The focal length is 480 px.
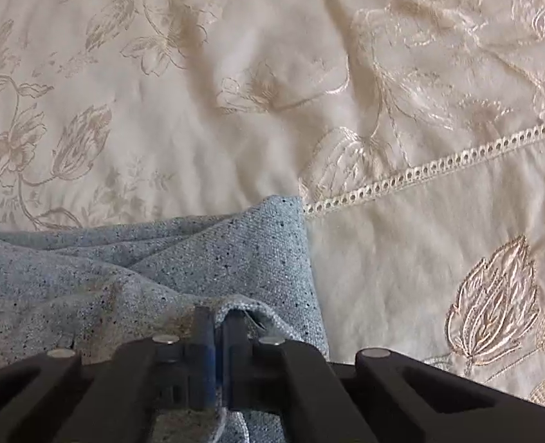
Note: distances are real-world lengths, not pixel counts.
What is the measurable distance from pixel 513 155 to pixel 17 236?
31.6 centimetres

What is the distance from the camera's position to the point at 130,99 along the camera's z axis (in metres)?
0.328

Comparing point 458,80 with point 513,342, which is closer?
point 513,342

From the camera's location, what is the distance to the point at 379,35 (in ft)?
0.909

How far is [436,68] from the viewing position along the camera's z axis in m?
0.254

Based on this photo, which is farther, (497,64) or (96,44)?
(96,44)

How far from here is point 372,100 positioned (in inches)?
10.16

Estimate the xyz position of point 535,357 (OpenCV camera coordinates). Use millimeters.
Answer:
(114, 58, 178)

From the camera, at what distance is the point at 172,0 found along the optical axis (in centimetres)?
36.3

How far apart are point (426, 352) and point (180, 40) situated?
27.3 cm

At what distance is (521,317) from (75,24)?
17.14 inches

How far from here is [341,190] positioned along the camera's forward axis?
24.1 cm

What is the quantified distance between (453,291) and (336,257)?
0.059 metres

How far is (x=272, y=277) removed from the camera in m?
0.217

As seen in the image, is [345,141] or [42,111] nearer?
[345,141]

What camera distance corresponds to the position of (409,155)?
9.31 inches

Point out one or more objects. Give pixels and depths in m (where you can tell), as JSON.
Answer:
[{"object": "grey pants", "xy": [103, 294]}, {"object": "cream bedspread", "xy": [334, 4], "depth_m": 0.302}]

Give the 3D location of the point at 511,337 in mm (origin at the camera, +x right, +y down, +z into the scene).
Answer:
(104, 50, 184)
